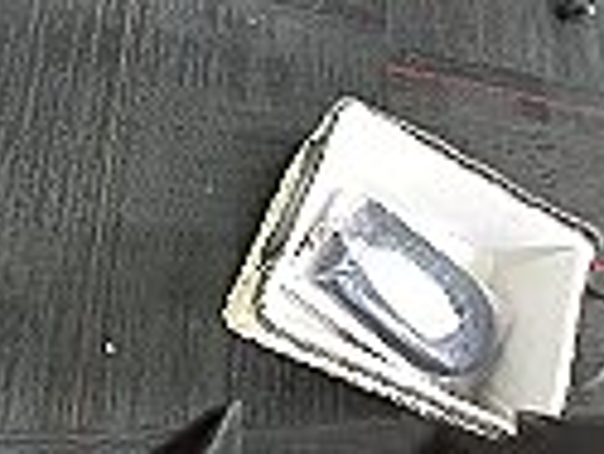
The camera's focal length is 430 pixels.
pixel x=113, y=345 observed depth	52.1 centimeters.
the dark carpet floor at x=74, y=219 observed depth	54.3 centimeters.
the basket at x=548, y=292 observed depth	57.4 centimeters.
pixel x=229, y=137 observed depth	63.6 centimeters.
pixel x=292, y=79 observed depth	69.5 centimeters.
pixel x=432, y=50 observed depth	80.3 centimeters.
